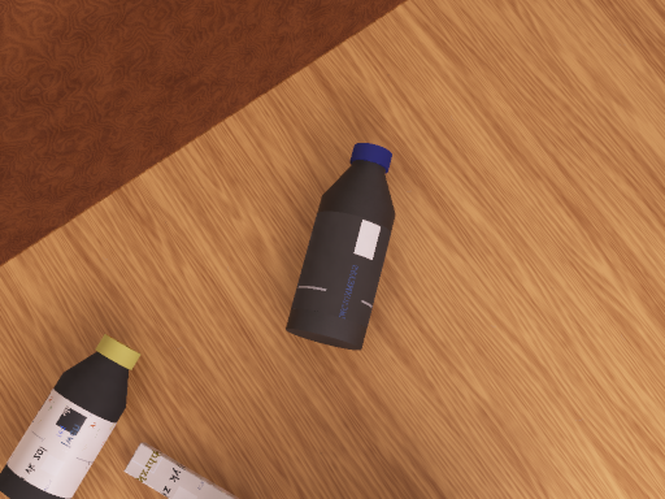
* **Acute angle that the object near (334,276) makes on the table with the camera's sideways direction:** 75 deg
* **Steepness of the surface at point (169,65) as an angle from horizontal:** 90 deg
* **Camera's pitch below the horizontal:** 77 deg
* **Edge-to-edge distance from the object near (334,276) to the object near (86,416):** 4.2 inches
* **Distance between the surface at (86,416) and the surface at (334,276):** 7.7 inches
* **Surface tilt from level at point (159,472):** 0 deg
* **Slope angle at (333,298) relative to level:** 2 deg
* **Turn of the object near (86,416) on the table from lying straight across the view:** 61 deg
